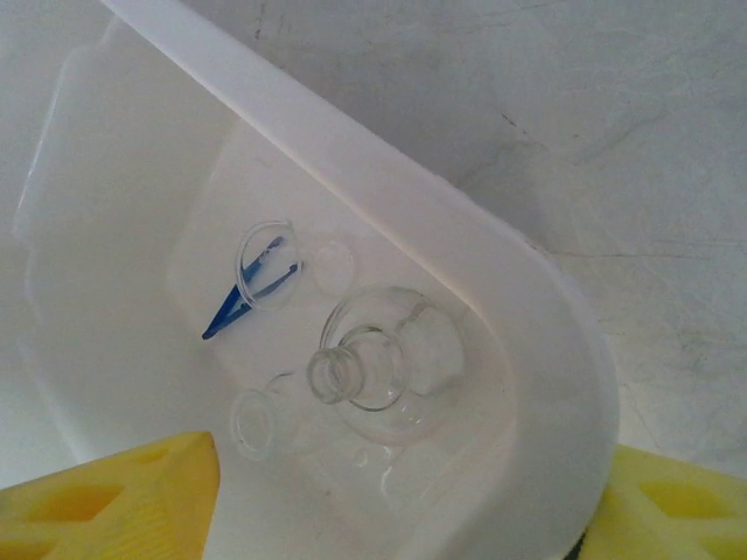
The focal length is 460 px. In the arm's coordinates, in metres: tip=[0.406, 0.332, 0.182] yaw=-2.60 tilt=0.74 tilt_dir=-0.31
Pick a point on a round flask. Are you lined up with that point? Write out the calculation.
Round flask: at (374, 368)
Going straight down, the gripper lands at: (540, 370)
Error right in the image: about -0.088 m
Error up in the image: about -0.002 m
Image right, in the arm's axes = (cos(yaw), sin(yaw)) = (cos(-2.60), sin(-2.60)) = (-0.857, -0.516)
Image up, in the arm's axes = (-sin(yaw), cos(yaw)) = (0.516, -0.857)
Move = error right * image right + error up * image up = -0.088 * (-0.857, -0.516) + (-0.002) * (0.516, -0.857) = (0.074, 0.047) m
Target = tip + move = (0.406, 0.332) + (0.074, 0.047) = (0.480, 0.379) m
Distance to move = sqrt(0.074^2 + 0.047^2) = 0.088 m
Lined up (within 0.02 m)? 0.088 >= 0.02, so no
